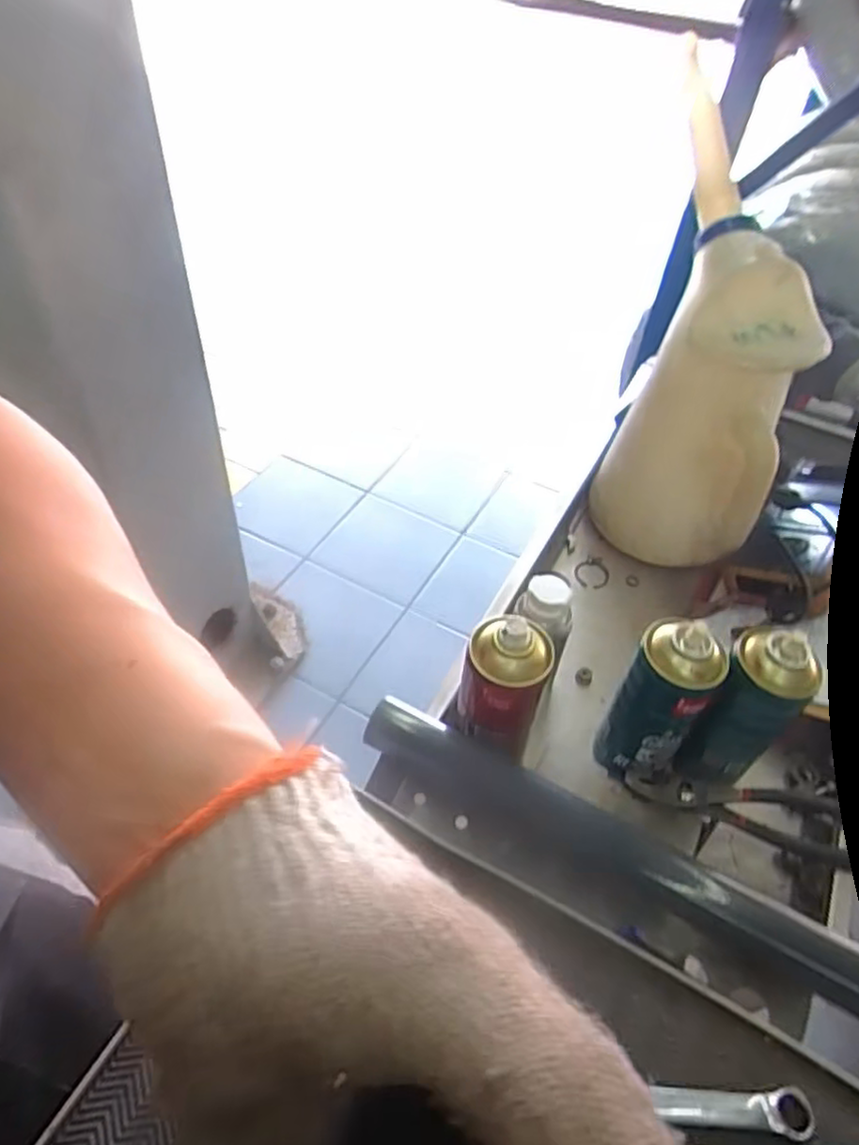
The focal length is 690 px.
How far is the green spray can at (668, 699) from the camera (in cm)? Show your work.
Edge pixels: (697, 619), (622, 779)
True span ≈ 14.0 cm
Span in the image = √((697 − 622)² + (779 − 619)²) = 177 px
Depth = focal length × true span / span in the image = 690 × 14.0 / 177 = 54.6 cm
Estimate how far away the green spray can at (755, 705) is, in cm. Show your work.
Edge pixels: (795, 628), (713, 786)
True span ≈ 13.8 cm
Span in the image = √((795 − 713)² + (786 − 628)²) = 178 px
Depth = focal length × true span / span in the image = 690 × 13.8 / 178 = 53.5 cm
